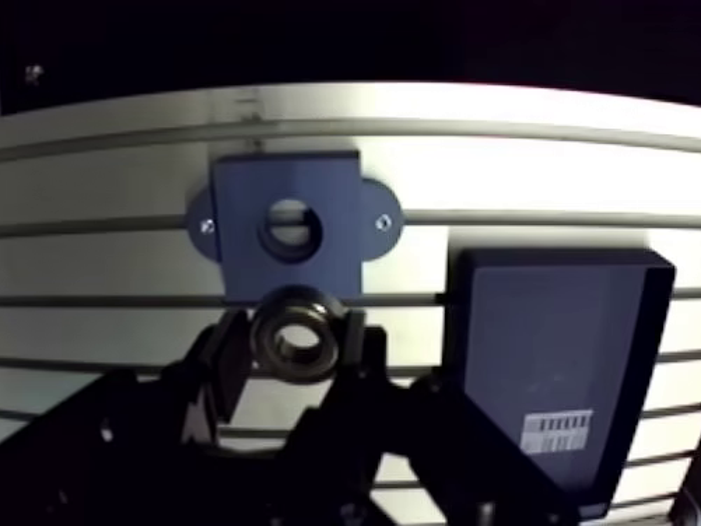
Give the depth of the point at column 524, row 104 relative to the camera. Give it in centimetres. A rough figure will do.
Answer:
27
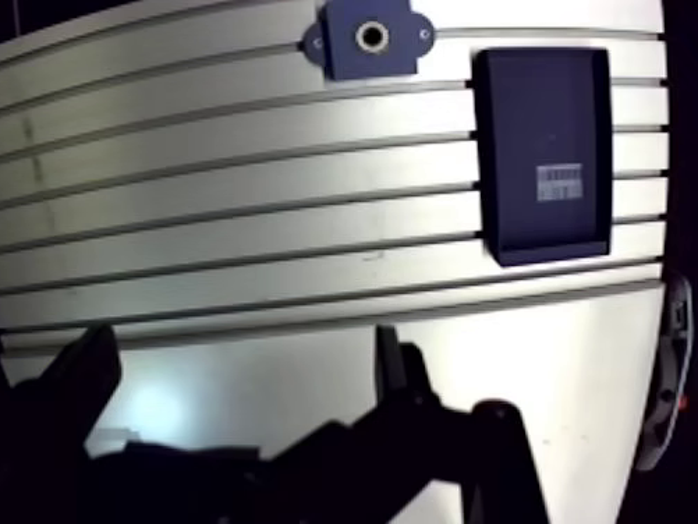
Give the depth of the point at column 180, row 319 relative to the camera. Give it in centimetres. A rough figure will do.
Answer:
55
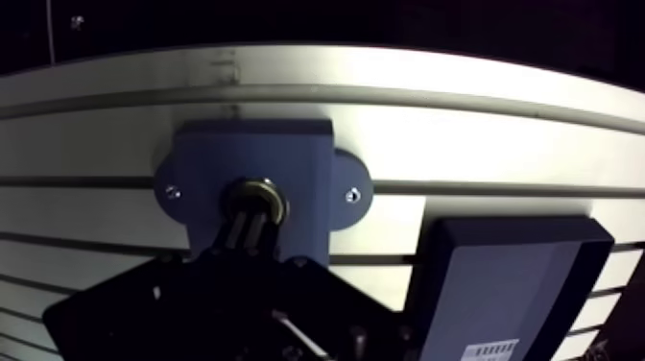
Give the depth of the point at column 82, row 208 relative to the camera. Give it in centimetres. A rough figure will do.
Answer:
20
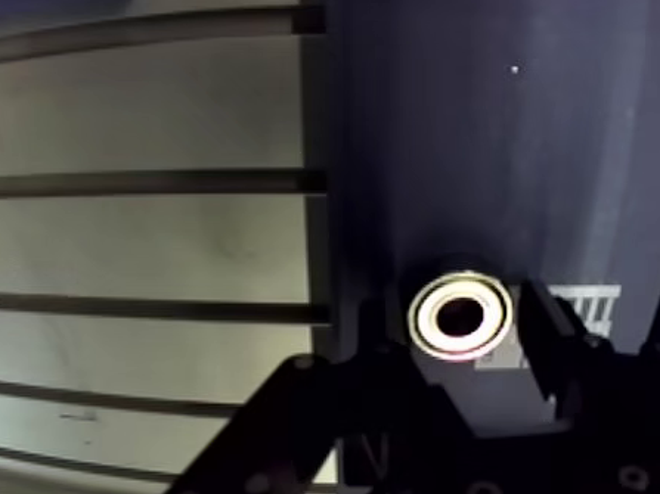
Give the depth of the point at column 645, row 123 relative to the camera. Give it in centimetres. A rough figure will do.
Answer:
15
